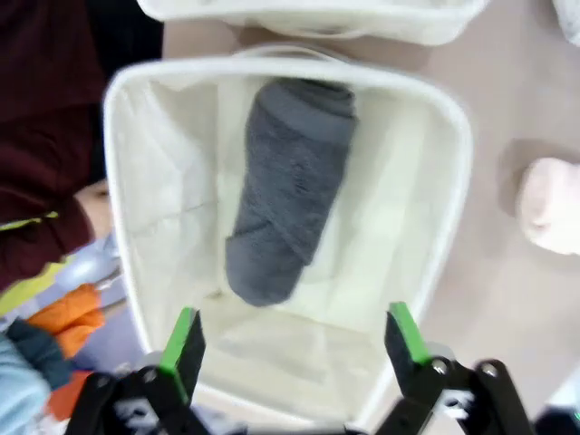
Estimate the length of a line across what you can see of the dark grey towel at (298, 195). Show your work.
Physical size ≈ 7.2 cm
Edge pixels: (243, 182), (332, 203)
Size in the image = √((332 − 243)² + (203 − 182)²) = 91 px
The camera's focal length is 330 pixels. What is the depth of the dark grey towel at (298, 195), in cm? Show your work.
Depth = focal length × physical size ÷ size in the image = 330 × 7.2 ÷ 91 = 26.1 cm
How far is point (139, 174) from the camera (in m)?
0.234
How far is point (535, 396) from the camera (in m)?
0.327
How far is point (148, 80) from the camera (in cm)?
18.6
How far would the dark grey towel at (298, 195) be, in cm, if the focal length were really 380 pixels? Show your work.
Depth = focal length × physical size ÷ size in the image = 380 × 7.2 ÷ 91 = 30.1 cm
